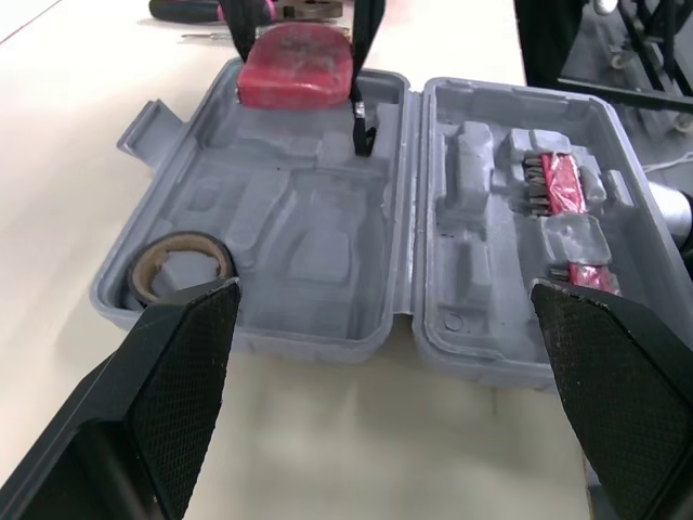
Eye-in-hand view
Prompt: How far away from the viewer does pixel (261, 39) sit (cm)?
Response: 24.3 centimeters

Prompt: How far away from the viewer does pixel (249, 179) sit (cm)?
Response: 22.5 centimeters

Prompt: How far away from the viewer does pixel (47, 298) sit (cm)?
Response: 17.9 centimeters

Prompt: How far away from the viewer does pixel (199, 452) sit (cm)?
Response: 7.5 centimeters

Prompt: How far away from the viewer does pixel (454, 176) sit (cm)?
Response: 23.1 centimeters

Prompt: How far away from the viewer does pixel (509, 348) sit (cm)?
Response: 17.6 centimeters

